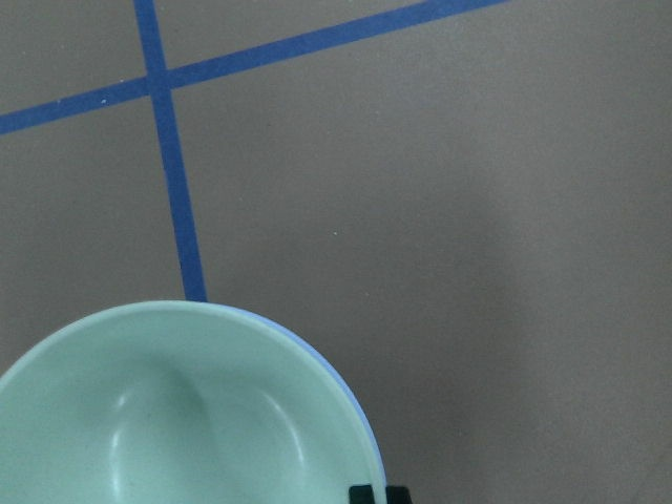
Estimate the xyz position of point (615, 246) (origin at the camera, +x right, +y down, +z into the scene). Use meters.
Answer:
(0.118, -0.002, 0.204)

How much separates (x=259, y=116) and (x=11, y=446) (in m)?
0.16

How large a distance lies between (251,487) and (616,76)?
0.23 m

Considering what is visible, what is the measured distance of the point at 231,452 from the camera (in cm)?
19.4

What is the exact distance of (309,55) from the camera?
0.23 m

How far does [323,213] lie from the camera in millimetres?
218

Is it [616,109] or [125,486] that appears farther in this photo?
[616,109]

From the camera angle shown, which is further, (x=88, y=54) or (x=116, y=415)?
(x=88, y=54)

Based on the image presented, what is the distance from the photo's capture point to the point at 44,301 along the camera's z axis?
0.23 metres

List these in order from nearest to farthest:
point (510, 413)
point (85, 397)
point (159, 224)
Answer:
point (85, 397) → point (510, 413) → point (159, 224)

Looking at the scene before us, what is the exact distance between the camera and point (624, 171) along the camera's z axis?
20.6 centimetres

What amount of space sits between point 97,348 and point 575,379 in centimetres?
18.7

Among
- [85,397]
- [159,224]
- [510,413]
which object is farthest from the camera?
[159,224]

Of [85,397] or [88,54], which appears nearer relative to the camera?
[85,397]

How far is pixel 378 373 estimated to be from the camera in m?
0.21

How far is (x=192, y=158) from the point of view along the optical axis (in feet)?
0.74

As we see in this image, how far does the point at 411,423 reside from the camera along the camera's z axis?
0.21 metres

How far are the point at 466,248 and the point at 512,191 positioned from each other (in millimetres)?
32

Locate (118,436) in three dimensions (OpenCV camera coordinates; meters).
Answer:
(-0.086, 0.073, 0.190)

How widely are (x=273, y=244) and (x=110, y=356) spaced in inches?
3.17

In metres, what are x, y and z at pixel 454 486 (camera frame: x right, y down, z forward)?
(0.049, 0.099, 0.202)

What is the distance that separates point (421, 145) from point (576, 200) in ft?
0.23

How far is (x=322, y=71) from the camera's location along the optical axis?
224 mm
